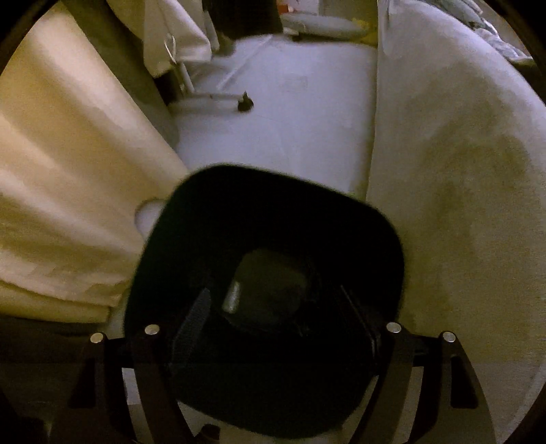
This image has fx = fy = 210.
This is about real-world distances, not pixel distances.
Going straight from the point at (x=154, y=122) to the point at (x=338, y=94) covers 0.591 m.
When the point at (x=417, y=155) and the point at (x=149, y=70) are compared by camera distance, the farther is the point at (x=149, y=70).
Taking depth into account, the point at (x=417, y=155) and the point at (x=389, y=161) are 0.103 m apart.
